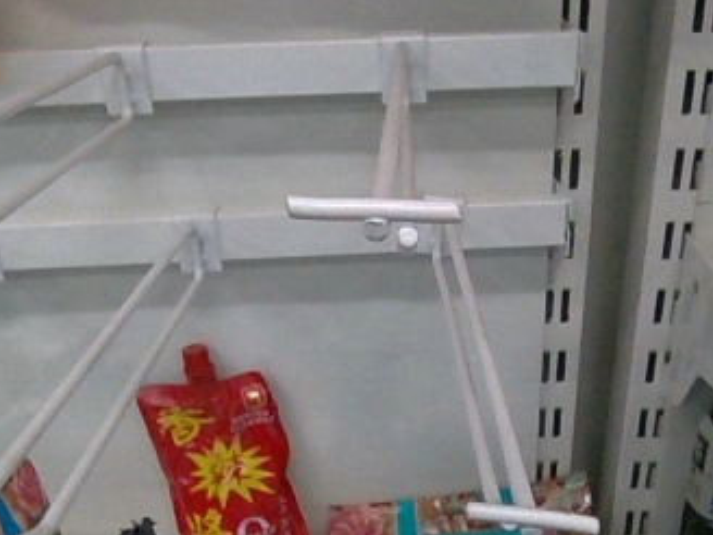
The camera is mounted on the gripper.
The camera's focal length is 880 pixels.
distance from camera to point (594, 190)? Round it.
0.60 meters
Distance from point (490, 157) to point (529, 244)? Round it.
0.06 meters
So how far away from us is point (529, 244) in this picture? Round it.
0.55 meters
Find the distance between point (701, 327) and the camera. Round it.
0.54 meters
